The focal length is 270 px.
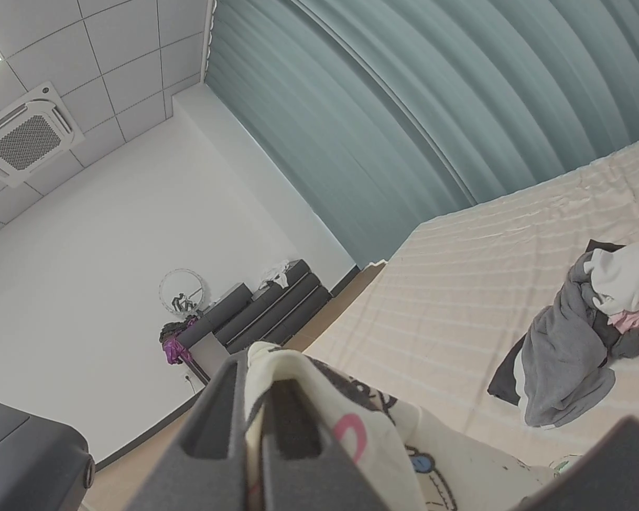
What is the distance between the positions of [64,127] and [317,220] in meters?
2.772

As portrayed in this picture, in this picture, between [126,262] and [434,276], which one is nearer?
[434,276]

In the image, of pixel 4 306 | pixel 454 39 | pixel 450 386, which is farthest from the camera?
pixel 4 306

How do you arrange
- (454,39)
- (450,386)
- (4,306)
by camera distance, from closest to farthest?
(450,386) → (454,39) → (4,306)

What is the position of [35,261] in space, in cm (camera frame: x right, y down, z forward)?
(-303.6, 19.7, 193.7)

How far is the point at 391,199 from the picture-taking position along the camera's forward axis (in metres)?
2.164

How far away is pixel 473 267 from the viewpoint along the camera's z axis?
3.422 ft

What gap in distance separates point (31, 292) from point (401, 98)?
12.738ft

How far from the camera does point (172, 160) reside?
272.9 centimetres

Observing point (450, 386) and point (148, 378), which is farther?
point (148, 378)

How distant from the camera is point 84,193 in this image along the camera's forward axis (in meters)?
2.245

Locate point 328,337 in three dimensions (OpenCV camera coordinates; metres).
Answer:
(0.056, 0.408, 1.378)

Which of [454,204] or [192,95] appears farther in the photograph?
[192,95]

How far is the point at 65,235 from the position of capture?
2.123m

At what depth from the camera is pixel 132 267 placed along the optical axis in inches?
96.43

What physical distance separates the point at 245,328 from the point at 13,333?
2677mm

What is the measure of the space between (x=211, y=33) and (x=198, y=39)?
143 millimetres

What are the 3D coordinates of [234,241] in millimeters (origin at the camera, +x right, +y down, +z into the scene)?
(-946, -148, 2951)

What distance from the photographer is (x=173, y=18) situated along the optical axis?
1.515m

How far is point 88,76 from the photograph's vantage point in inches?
52.43

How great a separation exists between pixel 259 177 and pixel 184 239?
3.564 feet

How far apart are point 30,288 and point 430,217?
395.4 centimetres

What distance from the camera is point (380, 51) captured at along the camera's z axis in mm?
1331
